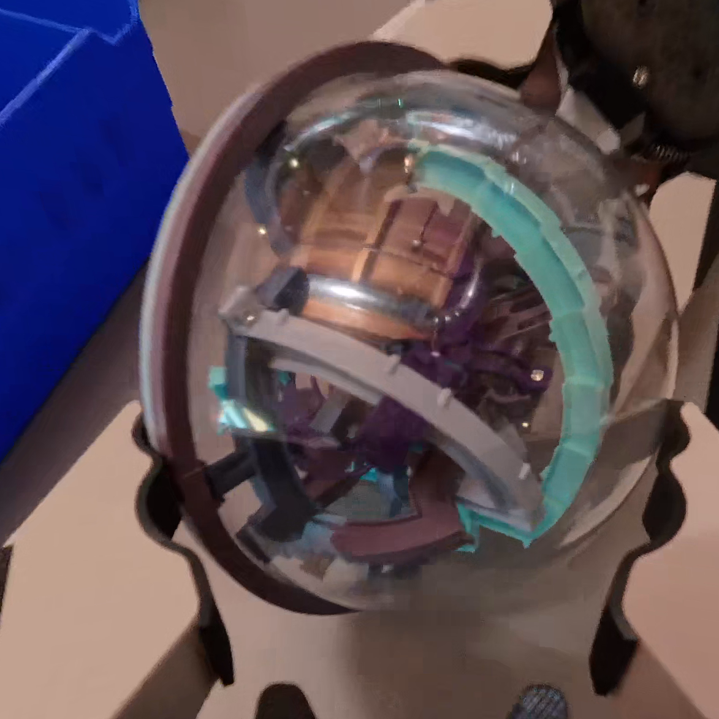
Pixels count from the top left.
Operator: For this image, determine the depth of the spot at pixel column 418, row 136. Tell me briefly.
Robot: Approximately 11.9 cm.
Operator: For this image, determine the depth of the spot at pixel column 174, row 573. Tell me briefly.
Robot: Approximately 7.5 cm.
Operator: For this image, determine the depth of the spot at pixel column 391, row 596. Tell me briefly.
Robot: Approximately 11.7 cm.
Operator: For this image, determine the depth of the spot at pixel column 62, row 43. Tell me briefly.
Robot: Approximately 29.8 cm.
